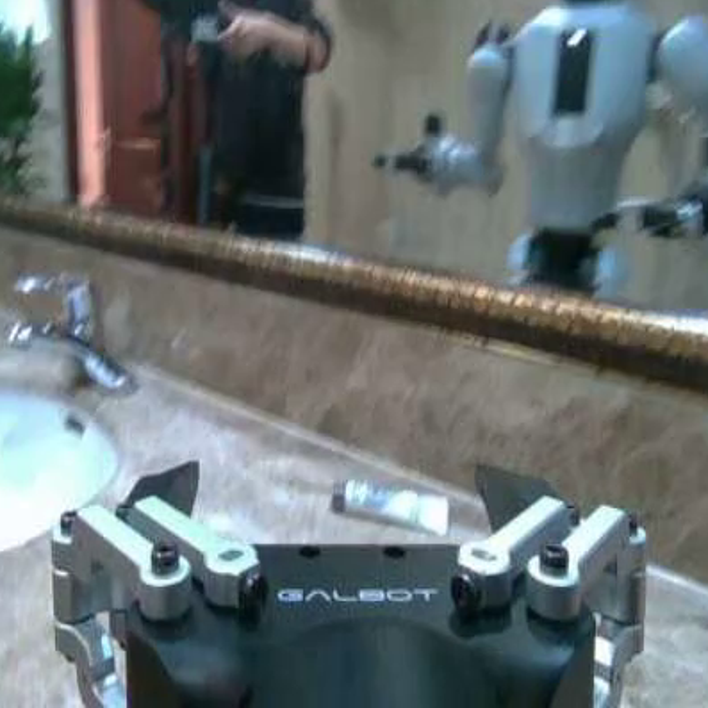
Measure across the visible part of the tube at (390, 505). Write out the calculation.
Physical span ≈ 11.9 cm
Edges: (332, 493), (447, 517)
Span in the image = √((447 - 332)² + (517 - 493)²) = 117 px
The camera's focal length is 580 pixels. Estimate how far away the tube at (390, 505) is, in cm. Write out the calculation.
Depth = focal length · physical span / span in the image = 580 · 11.9 / 117 = 59.0 cm
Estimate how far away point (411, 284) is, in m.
0.622
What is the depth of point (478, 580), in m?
0.118
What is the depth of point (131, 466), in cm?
67.0
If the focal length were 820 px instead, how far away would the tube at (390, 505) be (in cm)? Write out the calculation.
Depth = focal length · physical span / span in the image = 820 · 11.9 / 117 = 83.4 cm
